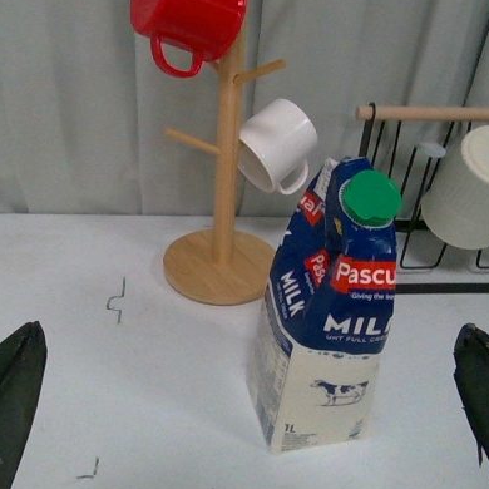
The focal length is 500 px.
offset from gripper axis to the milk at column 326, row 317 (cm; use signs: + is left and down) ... (-6.6, 12.2)
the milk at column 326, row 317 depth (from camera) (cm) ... 28.7
